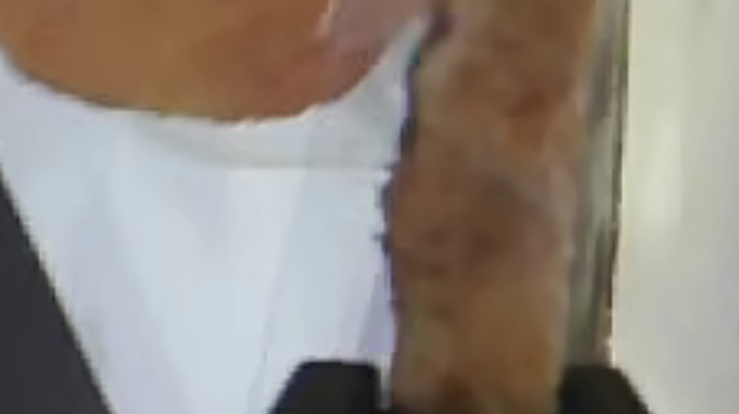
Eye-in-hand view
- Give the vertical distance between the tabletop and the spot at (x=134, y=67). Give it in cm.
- Its height is 6.2cm.
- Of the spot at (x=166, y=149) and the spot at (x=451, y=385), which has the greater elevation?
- It's the spot at (x=451, y=385).
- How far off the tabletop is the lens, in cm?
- It's 15.8cm up.
